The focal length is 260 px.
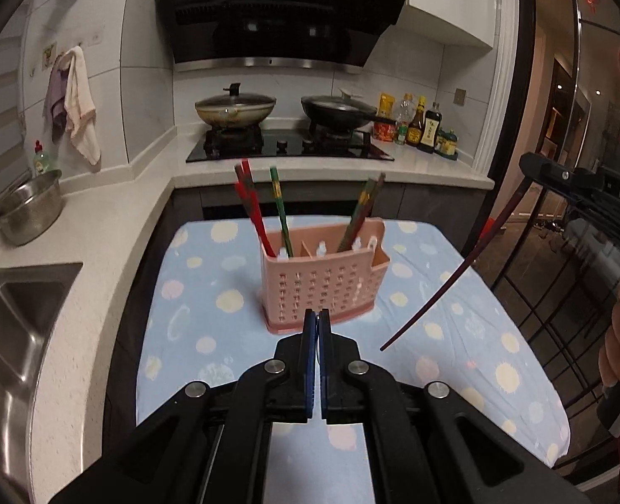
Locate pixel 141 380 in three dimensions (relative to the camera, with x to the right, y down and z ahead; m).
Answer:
(-0.234, 0.179, 0.268)

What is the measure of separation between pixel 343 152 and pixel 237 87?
0.47 m

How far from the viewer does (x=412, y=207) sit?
95.3 centimetres

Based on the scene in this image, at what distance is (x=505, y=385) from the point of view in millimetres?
297

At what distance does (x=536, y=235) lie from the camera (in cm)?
241.3

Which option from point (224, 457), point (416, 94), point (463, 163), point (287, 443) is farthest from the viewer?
point (416, 94)

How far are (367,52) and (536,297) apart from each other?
2227 mm

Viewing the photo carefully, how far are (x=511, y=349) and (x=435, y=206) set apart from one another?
74.3cm

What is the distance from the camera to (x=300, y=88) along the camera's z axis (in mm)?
1075

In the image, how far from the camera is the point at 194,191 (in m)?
0.71

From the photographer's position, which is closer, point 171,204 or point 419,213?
point 171,204

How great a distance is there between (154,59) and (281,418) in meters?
1.11

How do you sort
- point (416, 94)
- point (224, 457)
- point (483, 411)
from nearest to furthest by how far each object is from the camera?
1. point (224, 457)
2. point (483, 411)
3. point (416, 94)

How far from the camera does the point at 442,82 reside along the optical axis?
111.6cm

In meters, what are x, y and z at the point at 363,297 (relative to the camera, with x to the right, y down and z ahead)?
(0.083, 0.070, 0.389)

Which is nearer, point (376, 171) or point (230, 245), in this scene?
point (230, 245)

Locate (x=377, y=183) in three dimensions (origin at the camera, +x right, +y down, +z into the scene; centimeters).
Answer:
(9.2, -9.3, 33.4)

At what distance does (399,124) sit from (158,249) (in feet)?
3.97

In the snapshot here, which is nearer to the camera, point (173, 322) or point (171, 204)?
point (173, 322)

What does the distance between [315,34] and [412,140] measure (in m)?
0.71

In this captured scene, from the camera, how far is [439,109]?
120.6cm

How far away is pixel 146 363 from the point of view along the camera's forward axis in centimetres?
29.0

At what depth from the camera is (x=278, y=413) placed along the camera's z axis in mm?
65
